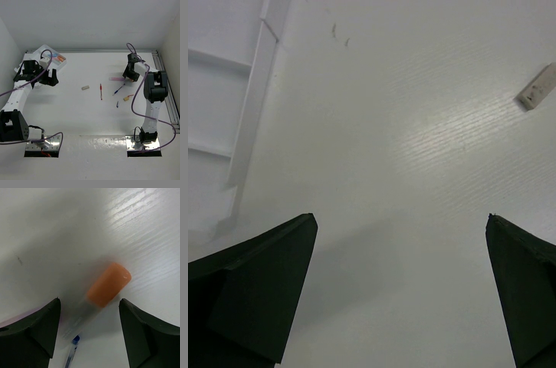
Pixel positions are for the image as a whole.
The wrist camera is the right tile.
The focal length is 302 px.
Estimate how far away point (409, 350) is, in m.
0.318
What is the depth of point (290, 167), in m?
0.294
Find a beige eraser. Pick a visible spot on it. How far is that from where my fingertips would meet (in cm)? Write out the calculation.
Where the fingertips would meet: at (398, 222), depth ≈ 14.9 cm
Beige eraser: at (542, 85), depth ≈ 31.9 cm
Forward = object depth − fingertip depth = 31.9 − 14.9 = 17.0 cm
Right of the fingertips ≈ 14.6 cm
Down from the fingertips ≈ -12.4 cm
Distance = √(forward² + right² + down²) = √(17.0² + 14.6² + (-12.4)²) = 25.6 cm
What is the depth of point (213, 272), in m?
0.078
